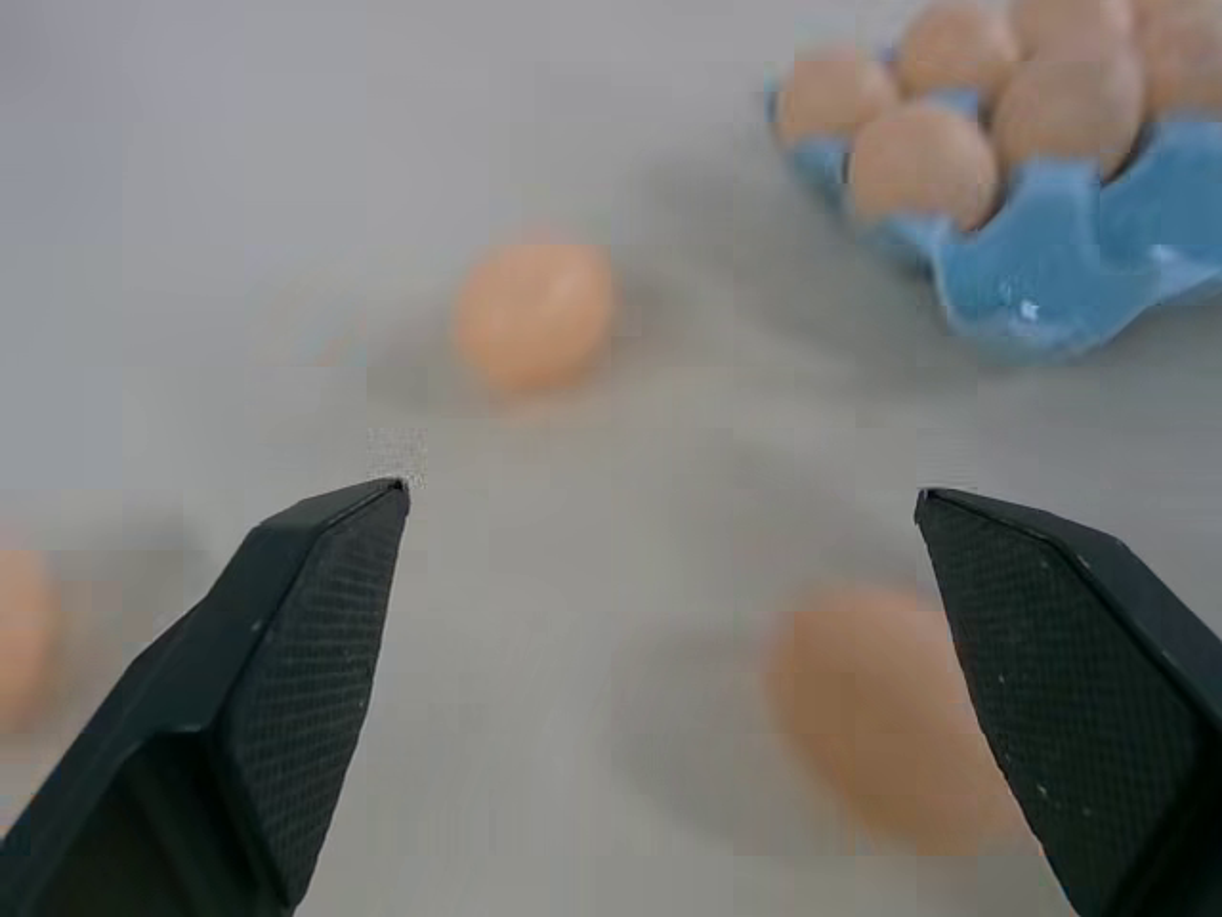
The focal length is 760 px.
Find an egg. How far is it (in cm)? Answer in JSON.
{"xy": [919, 176], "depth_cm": 21.1}
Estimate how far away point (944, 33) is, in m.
0.24
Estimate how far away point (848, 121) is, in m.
0.24
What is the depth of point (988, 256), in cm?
20.9
